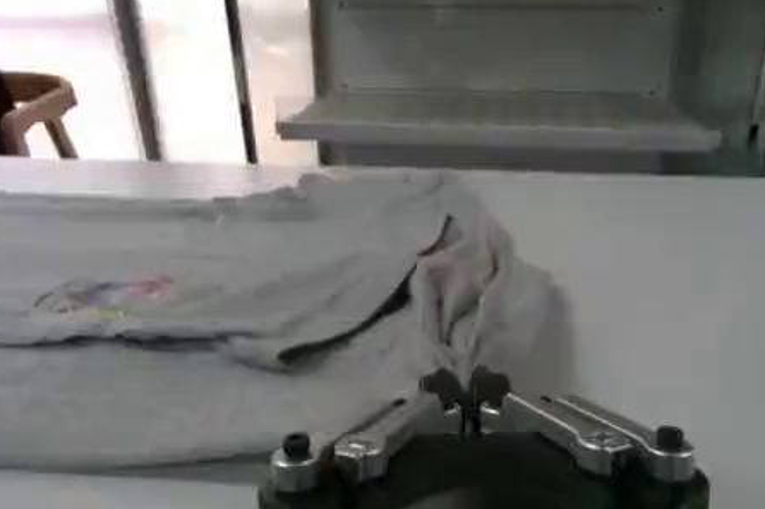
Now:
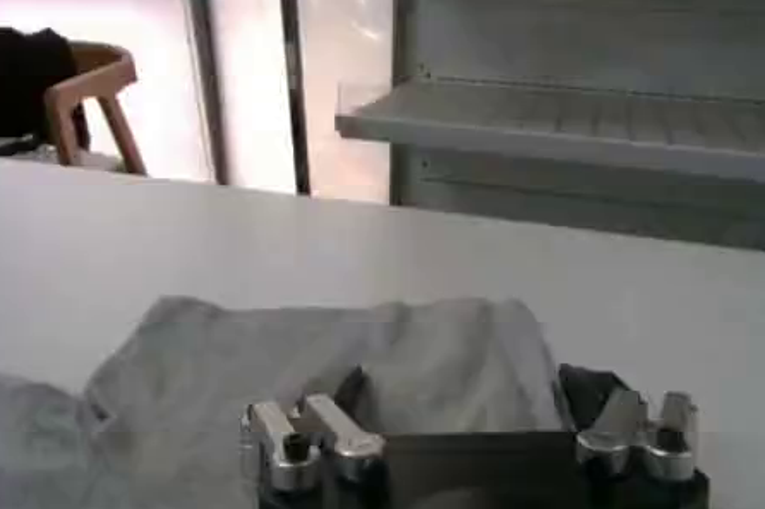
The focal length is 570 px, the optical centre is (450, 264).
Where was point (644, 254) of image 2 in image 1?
[487, 175]
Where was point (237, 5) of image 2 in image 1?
[165, 33]
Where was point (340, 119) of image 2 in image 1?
[279, 125]
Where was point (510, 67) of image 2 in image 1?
[412, 77]
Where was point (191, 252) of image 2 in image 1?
[229, 190]
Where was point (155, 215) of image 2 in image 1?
[194, 176]
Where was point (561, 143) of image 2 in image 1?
[454, 131]
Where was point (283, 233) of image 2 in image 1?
[279, 180]
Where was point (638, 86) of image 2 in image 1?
[514, 86]
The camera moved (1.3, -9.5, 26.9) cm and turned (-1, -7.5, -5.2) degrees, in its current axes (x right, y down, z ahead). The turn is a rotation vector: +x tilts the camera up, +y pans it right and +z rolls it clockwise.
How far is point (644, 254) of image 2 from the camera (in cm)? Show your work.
In image 1: (487, 175)
Lens distortion: small
With the camera's turn undone = (487, 175) rotated by (1, 7.5, 5.2) degrees = (572, 170)
Parallax in y = 170 - 254 = -84 px
Pixels from centre = 170 - 264 = -94 px
Depth = (focal length × move down - pixels from centre × move ahead) / parallax = (570 × (-9.5) - (-94) × 26.9) / (-84) = (-5415 - (-2528.6)) / (-84) = -2886.4 / (-84) = 34.4 cm
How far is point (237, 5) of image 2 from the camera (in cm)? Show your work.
In image 1: (165, 33)
Lens distortion: small
With the camera's turn undone = (165, 33) rotated by (1, 7.5, 5.2) degrees = (272, 13)
Parallax in x = 272 - 237 = 35 px
Pixels from centre = 272 - 450 = -178 px
Depth = (focal length × move right - pixels from centre × move ahead) / parallax = (570 × 1.3 - (-178) × 26.9) / 35 = (741 - (-4788.2)) / 35 = 5529.2 / 35 = 158.0 cm
